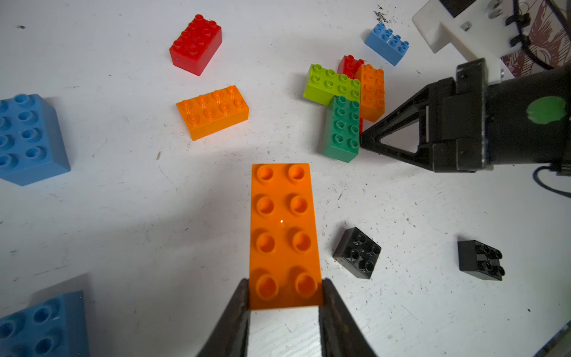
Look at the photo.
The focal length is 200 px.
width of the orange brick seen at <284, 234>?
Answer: 3.0 cm
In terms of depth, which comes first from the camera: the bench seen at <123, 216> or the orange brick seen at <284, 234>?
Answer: the orange brick
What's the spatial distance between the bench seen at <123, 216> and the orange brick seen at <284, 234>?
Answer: 15.3 cm
